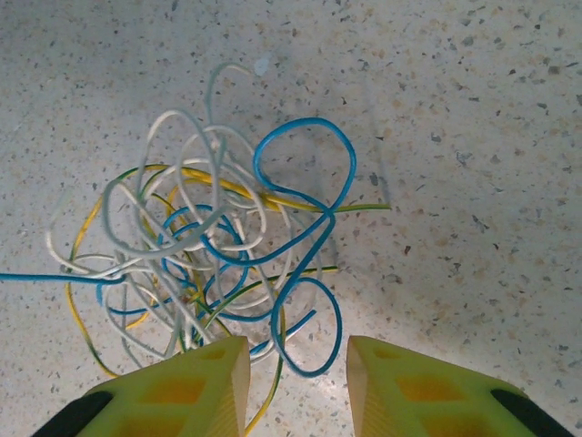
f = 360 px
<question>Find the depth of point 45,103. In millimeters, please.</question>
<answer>217 millimeters.</answer>
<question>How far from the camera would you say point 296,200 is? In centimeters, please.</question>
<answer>14.9 centimeters.</answer>
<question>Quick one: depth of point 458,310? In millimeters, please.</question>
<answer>125 millimeters.</answer>
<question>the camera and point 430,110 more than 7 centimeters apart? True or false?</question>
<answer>True.</answer>
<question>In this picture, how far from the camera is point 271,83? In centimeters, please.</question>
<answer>15.5 centimeters.</answer>
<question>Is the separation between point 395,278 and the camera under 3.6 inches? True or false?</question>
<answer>False.</answer>
